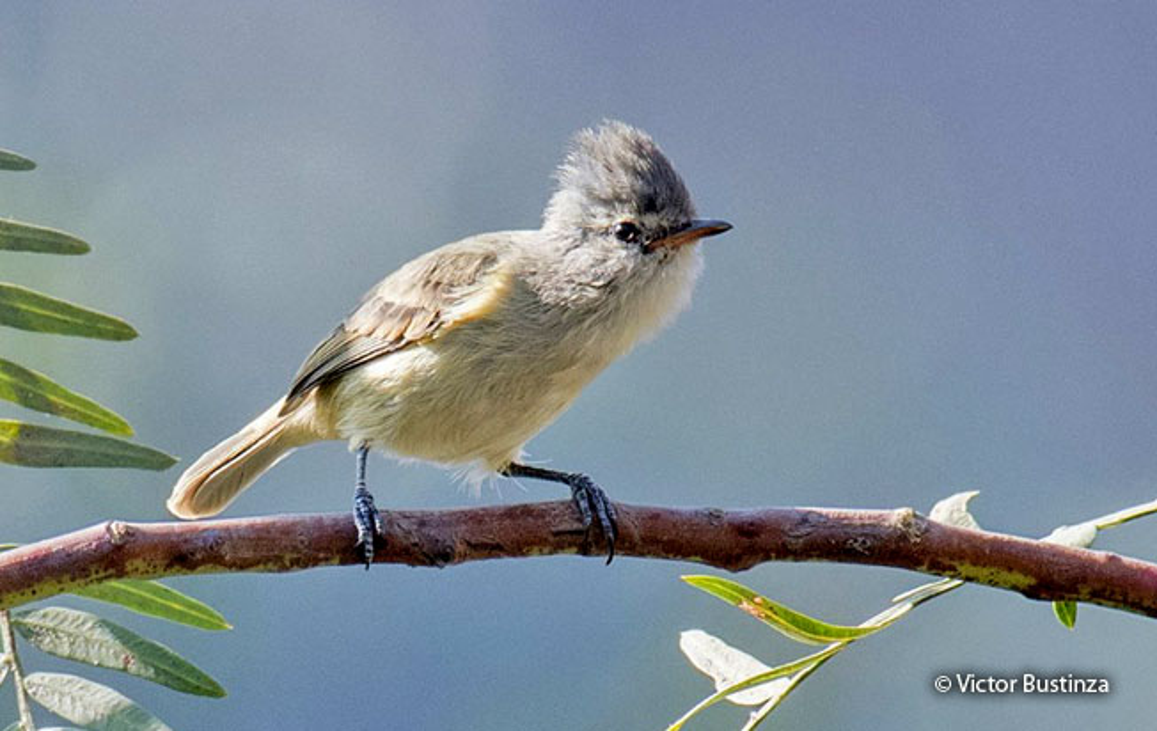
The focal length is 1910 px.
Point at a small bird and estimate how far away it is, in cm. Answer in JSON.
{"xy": [487, 339], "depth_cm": 29.7}
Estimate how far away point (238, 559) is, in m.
0.210
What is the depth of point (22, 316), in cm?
20.7
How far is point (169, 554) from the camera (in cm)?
20.7
